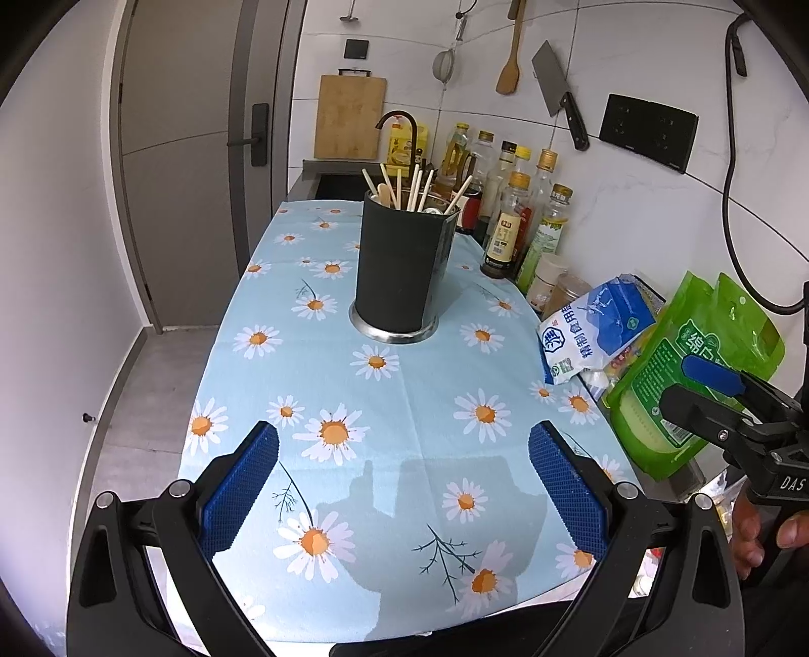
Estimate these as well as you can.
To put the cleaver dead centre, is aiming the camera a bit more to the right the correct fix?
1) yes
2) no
1
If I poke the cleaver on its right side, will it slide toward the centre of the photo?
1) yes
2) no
1
